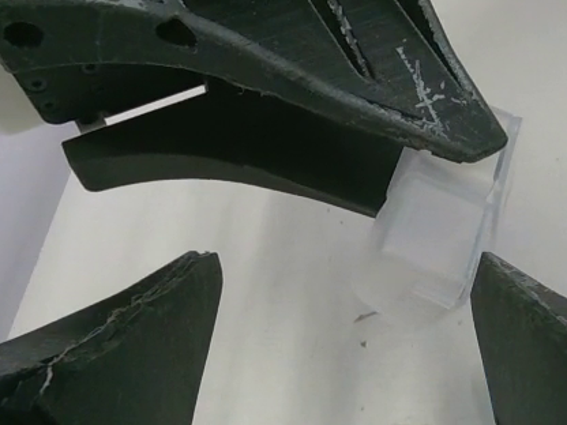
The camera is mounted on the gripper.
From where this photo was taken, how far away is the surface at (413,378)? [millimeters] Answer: 279 millimeters.
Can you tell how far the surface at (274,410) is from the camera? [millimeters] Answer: 332 millimeters.
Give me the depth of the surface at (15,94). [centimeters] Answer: 16.8 centimeters.
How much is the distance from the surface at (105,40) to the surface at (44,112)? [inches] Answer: 1.9 inches.
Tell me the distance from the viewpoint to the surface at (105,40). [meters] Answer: 0.124 meters.
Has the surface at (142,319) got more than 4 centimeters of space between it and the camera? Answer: Yes.
